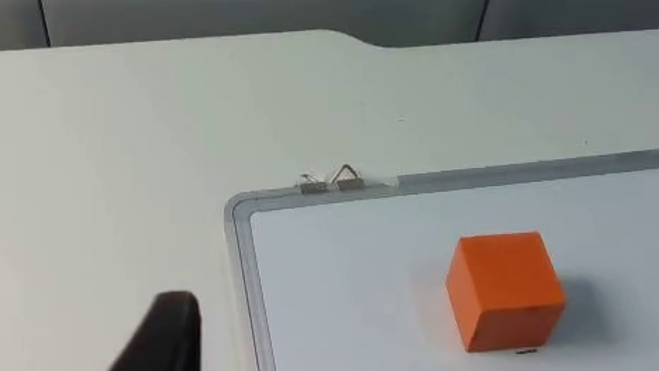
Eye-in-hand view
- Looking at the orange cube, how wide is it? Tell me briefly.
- Around 7.0 cm across.
